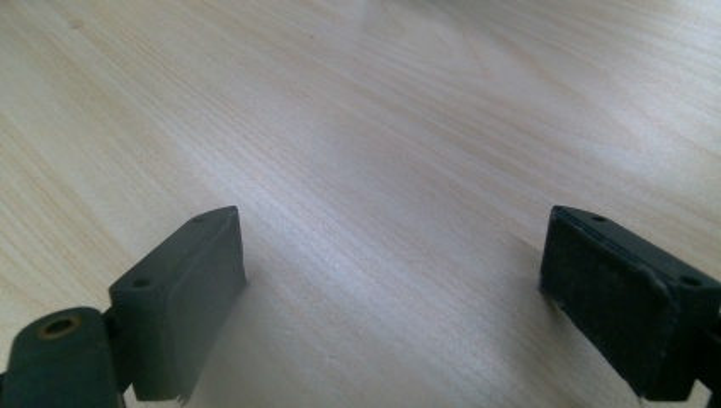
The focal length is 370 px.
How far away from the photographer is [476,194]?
115mm

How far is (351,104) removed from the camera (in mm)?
133

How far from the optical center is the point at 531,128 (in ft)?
0.42

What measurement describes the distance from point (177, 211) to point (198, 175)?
0.044 feet

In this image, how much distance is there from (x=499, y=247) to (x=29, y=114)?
16.6 centimetres

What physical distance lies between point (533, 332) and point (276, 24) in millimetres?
147

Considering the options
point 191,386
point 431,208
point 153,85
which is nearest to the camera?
point 191,386

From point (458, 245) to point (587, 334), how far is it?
4.0cm

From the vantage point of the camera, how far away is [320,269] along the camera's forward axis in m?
0.10

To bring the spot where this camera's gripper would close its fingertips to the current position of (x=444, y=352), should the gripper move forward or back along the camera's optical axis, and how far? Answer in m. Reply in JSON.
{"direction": "back", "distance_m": 0.018}

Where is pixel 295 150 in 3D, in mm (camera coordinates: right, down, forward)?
(-22, -18, 123)

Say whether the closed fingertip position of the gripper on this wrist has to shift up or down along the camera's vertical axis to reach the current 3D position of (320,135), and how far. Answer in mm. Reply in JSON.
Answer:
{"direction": "up", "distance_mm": 30}

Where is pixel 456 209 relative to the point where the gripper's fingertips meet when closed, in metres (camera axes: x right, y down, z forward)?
(0.021, -0.005, 0.001)

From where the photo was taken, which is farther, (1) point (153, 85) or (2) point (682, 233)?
(1) point (153, 85)

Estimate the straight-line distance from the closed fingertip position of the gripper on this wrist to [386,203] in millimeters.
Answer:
7

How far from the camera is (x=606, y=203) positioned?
0.11 metres

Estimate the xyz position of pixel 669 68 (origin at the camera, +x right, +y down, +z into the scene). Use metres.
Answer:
(0.118, -0.052, 0.141)

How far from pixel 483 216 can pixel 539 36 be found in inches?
3.53

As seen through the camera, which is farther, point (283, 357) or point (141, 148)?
point (141, 148)

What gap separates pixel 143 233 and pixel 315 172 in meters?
0.05

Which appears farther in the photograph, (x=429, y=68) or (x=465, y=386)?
(x=429, y=68)

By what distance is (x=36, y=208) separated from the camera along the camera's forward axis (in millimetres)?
112

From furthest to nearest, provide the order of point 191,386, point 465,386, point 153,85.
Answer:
point 153,85 → point 465,386 → point 191,386

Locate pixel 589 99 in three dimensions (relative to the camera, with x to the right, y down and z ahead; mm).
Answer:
(84, -38, 134)

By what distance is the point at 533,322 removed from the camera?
9.7 cm

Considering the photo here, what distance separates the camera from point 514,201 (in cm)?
11.4

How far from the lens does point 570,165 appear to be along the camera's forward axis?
120 millimetres
